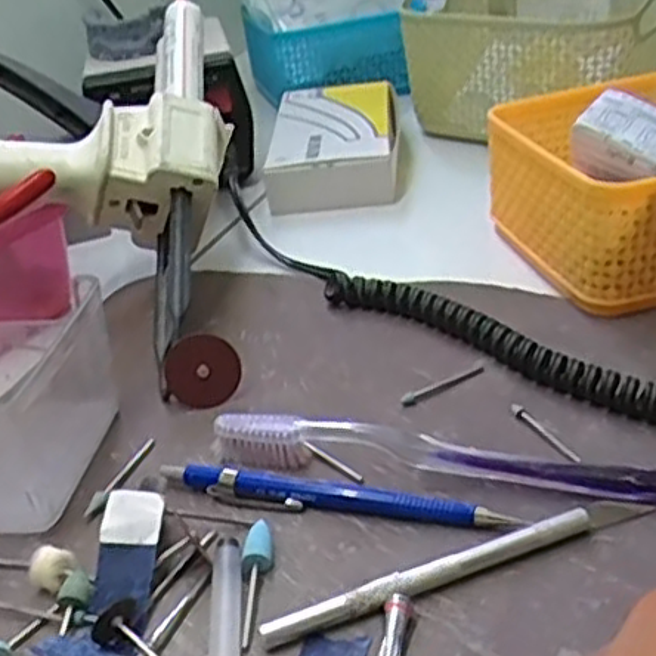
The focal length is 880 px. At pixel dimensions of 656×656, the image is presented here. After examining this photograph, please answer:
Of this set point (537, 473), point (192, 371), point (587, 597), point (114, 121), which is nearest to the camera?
point (587, 597)

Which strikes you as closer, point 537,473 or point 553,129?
point 537,473

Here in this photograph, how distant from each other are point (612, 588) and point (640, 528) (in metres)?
0.030

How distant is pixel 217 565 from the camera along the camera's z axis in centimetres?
28.8

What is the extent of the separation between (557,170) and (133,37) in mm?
304

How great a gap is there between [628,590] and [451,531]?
0.062 metres

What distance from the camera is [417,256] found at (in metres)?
0.638

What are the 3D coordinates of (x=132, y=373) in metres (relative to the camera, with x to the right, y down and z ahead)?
(-0.092, 0.021, 0.411)

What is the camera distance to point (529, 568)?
280 mm

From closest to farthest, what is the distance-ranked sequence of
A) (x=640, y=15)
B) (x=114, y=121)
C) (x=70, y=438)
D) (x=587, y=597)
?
(x=587, y=597), (x=70, y=438), (x=114, y=121), (x=640, y=15)

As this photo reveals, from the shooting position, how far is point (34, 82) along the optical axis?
0.458 m

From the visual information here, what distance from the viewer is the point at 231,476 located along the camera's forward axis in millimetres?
327

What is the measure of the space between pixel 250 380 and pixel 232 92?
241 mm

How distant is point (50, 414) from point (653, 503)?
220 mm

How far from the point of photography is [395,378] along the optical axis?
0.386 m

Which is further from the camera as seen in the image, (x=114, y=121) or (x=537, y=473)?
(x=114, y=121)

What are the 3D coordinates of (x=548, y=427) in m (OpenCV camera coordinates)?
(0.087, 0.039, 0.340)

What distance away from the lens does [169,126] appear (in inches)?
17.31

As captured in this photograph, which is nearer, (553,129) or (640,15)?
(553,129)

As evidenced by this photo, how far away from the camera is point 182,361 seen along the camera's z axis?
378mm

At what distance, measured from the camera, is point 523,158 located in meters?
0.433

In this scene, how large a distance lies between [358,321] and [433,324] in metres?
0.038

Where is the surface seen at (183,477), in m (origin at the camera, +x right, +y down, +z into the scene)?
(-0.055, 0.057, 0.332)
